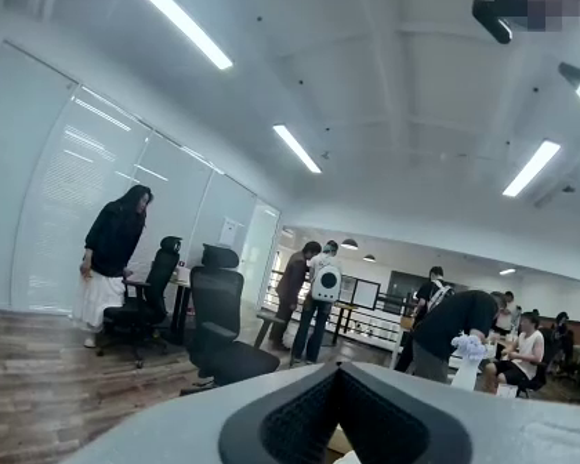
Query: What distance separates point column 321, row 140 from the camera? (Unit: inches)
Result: Around 160.0 inches
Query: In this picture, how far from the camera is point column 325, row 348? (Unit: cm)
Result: Around 301.7 centimeters
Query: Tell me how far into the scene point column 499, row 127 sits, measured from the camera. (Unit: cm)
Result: Around 191.5 centimeters
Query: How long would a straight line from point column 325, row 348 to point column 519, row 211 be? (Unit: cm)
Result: Around 459.0 centimeters
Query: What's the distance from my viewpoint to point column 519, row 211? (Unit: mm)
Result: Around 2543 millimeters
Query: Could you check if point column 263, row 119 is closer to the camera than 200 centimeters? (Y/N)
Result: N
